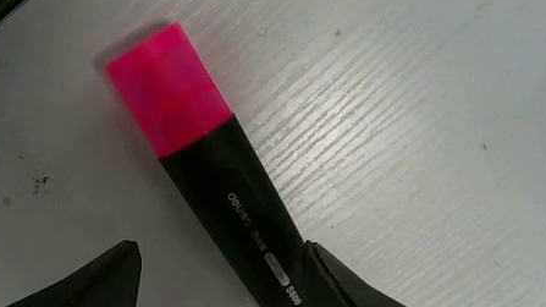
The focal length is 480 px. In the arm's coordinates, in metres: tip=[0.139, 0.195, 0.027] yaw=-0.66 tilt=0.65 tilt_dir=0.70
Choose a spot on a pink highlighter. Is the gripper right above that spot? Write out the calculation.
Pink highlighter: at (194, 133)
Spot straight below the gripper: (217, 243)
Gap right in the image ≈ -0.007 m
Gap up in the image ≈ 0.036 m
Image right, in the arm's axes = (cos(yaw), sin(yaw)) = (cos(-0.66), sin(-0.66)) = (0.790, -0.613)
Image up, in the arm's axes = (-sin(yaw), cos(yaw)) = (0.613, 0.790)
Move = gap right × image right + gap up × image up = -0.007 × (0.790, -0.613) + 0.036 × (0.613, 0.790) = (0.017, 0.033) m
Goal = tip + move = (0.139, 0.195) + (0.017, 0.033) = (0.156, 0.228) m
Length of the move = √(0.017² + 0.033²) = 0.037 m
Lined up (within 0.02 m)? 0.037 ≥ 0.02, so no
